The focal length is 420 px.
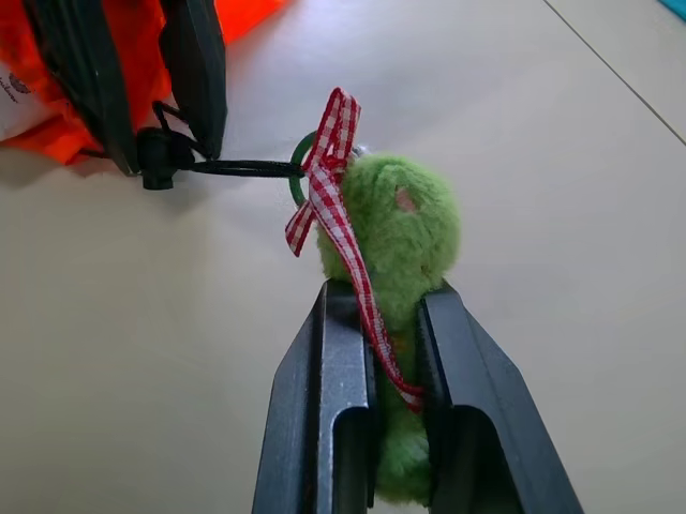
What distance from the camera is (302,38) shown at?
0.216 metres

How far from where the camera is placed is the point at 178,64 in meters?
0.146

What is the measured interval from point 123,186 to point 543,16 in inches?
11.04

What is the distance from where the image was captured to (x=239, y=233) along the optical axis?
0.158m

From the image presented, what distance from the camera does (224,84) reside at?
145mm

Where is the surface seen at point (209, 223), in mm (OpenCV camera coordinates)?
(-47, -12, 157)

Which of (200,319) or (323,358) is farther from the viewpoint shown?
(200,319)

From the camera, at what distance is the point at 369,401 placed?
60 mm

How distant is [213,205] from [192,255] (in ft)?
0.072

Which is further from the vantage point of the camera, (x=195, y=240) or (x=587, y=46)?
(x=587, y=46)

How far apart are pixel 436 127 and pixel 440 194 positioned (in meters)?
0.140

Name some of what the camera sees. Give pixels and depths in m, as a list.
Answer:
- fuzzy green toggle (403, 230): 0.076 m

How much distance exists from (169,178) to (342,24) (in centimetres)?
13.8

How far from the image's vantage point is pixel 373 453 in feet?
0.208

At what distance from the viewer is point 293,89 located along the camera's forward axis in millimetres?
197

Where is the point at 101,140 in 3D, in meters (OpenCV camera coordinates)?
(-0.072, -0.035, 0.130)

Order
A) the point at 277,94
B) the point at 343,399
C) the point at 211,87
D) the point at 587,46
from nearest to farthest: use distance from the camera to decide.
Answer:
1. the point at 343,399
2. the point at 211,87
3. the point at 277,94
4. the point at 587,46

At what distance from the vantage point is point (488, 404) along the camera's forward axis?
2.38 inches
